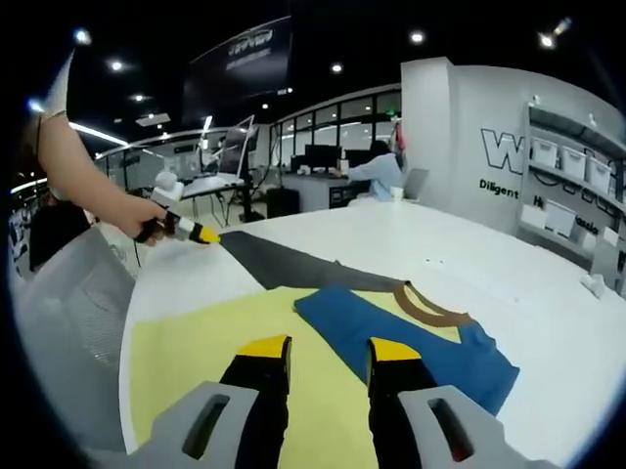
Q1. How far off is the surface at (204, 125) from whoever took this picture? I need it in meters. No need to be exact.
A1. 4.84 m

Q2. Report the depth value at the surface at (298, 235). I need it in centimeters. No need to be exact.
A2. 55 cm

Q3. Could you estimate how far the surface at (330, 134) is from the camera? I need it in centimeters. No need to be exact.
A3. 451 cm

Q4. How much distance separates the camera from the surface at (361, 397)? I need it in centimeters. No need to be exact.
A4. 16 cm

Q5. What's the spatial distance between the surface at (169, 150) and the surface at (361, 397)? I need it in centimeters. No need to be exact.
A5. 724 cm

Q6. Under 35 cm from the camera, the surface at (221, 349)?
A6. Yes

